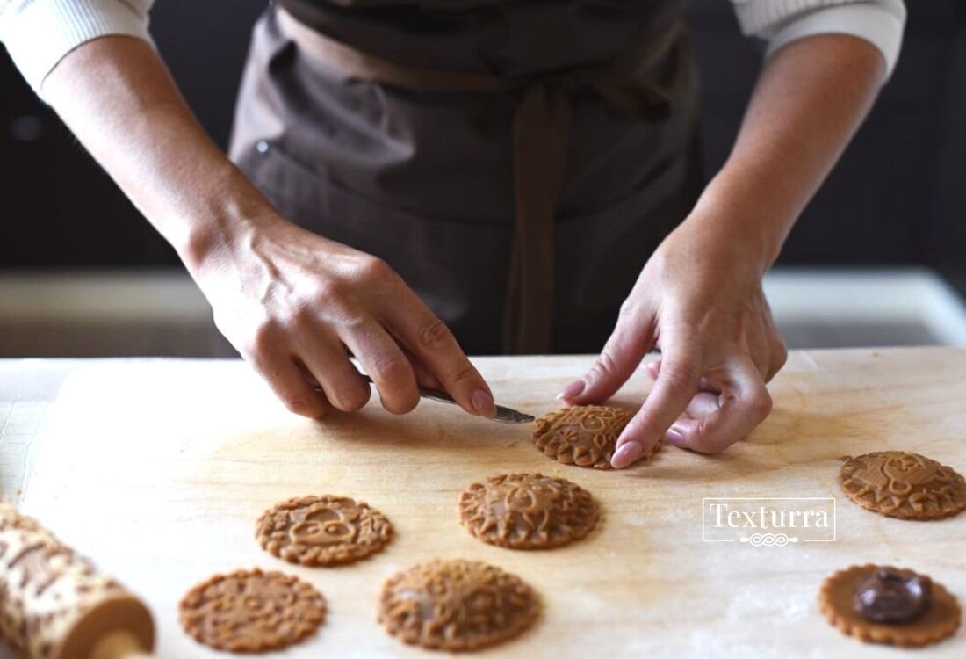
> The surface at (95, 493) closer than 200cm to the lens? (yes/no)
Yes.
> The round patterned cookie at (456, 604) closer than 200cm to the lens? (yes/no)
Yes.
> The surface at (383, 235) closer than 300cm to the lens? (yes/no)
Yes.
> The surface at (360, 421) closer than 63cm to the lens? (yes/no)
No.
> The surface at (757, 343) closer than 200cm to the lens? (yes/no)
Yes.
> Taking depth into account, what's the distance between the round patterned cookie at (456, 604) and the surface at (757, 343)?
Straight line: 278mm.
